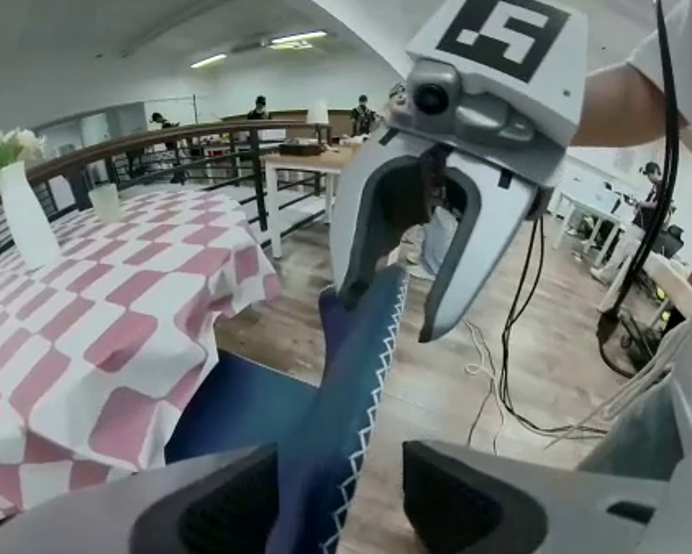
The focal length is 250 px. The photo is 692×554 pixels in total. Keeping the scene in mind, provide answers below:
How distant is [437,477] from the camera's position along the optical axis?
57 mm

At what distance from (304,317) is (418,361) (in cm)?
67.1

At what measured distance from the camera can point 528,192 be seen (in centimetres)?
11.0

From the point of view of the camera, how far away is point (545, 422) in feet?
2.852

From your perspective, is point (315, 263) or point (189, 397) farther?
point (315, 263)

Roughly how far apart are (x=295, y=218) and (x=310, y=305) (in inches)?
51.51

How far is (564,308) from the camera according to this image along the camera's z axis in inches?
67.11

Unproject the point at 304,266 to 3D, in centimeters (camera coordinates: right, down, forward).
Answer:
(-31.3, -8.4, 185.3)

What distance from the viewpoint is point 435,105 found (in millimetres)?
114

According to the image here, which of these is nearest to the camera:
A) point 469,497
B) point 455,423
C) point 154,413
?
point 469,497

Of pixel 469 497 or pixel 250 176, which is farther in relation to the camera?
pixel 250 176

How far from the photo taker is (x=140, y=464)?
18.1 centimetres

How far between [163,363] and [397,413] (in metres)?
0.929

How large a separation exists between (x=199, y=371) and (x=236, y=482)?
0.945 ft

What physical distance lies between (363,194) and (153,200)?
0.844 metres

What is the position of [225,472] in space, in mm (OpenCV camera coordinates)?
(-35, 54, 52)

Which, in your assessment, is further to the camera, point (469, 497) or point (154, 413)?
point (154, 413)

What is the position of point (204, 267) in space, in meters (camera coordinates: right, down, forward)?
(-0.210, -0.019, 0.341)

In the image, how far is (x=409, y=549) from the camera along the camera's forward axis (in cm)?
47.9

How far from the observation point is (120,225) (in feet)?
1.647

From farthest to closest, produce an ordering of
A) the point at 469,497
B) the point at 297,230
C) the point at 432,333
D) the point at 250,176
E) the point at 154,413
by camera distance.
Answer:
the point at 297,230 > the point at 250,176 > the point at 154,413 > the point at 432,333 > the point at 469,497

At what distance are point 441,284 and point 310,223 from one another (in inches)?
101.08

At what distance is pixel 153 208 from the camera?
59.9cm
